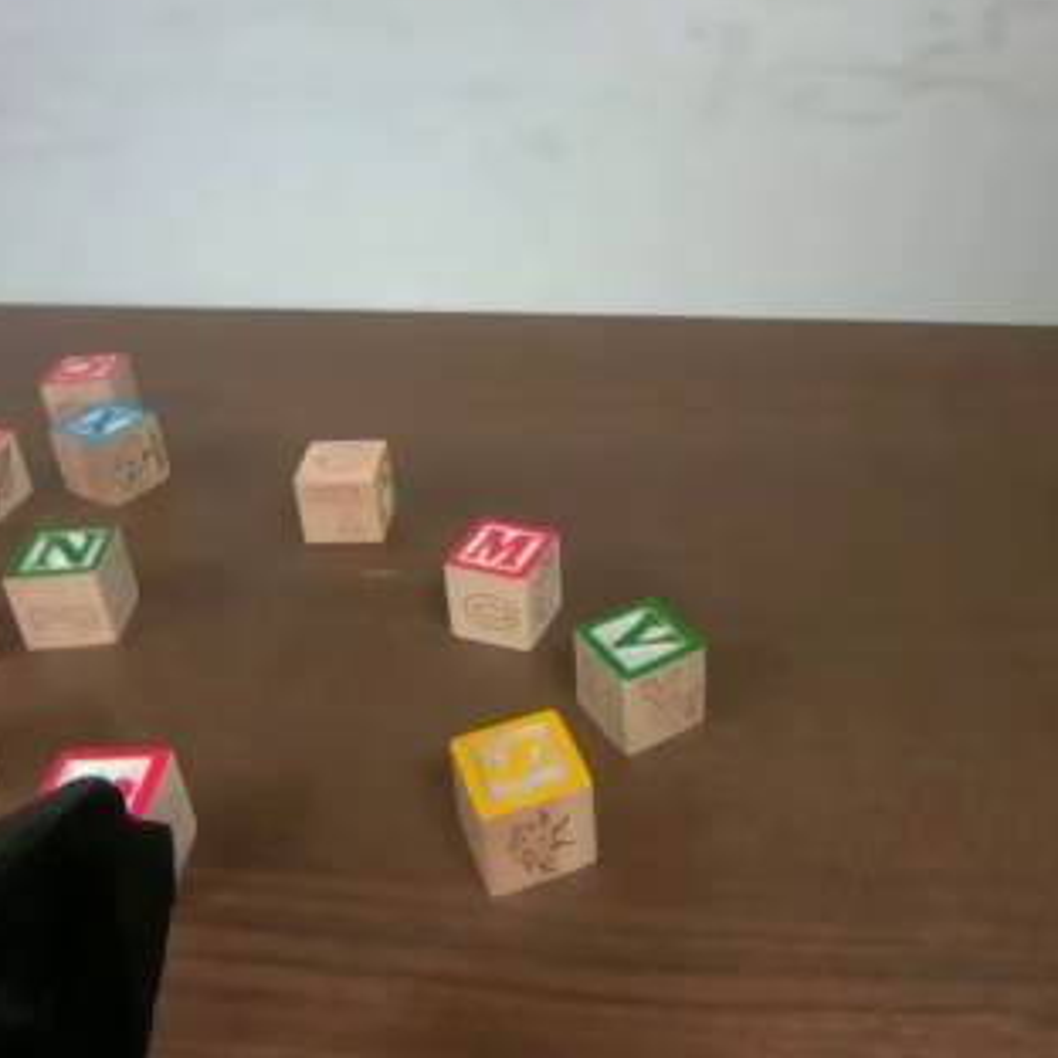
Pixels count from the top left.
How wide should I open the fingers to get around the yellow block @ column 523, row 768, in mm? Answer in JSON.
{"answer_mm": 31}
